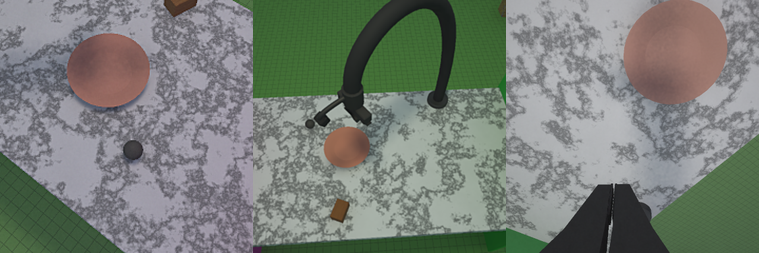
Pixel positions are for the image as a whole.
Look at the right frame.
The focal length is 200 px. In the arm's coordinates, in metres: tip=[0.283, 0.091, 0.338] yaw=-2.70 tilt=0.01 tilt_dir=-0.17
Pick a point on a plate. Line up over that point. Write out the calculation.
Plate: at (675, 52)
Where the gripper would land: (628, 60)
Error right in the picture ~ 0.085 m
Error up in the picture ~ 0.012 m
Picture right, in the arm's axes = (cos(yaw), sin(yaw)) = (cos(-2.70), sin(-2.70)) = (-0.904, -0.427)
Picture up, in the arm's axes = (-sin(yaw), cos(yaw)) = (0.427, -0.904)
Move = error right * picture right + error up * picture up = 0.085 * (-0.904, -0.427) + 0.012 * (0.427, -0.904) = (-0.072, -0.047) m
New position = tip + move = (0.283, 0.091) + (-0.072, -0.047) = (0.211, 0.044) m
Length of the move = sqrt((-0.072)**2 + (-0.047)**2) = 0.086 m
Lined up already (within 0.02 m)? 0.086 >= 0.02, so no
